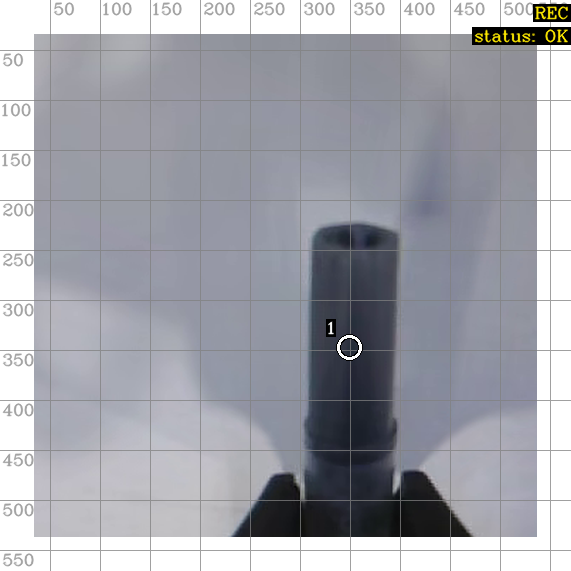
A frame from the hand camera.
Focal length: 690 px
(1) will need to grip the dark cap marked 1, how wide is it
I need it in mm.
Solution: ~12 millimetres
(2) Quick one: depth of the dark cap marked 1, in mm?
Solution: ~96 millimetres
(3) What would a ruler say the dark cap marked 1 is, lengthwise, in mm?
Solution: ~35 millimetres
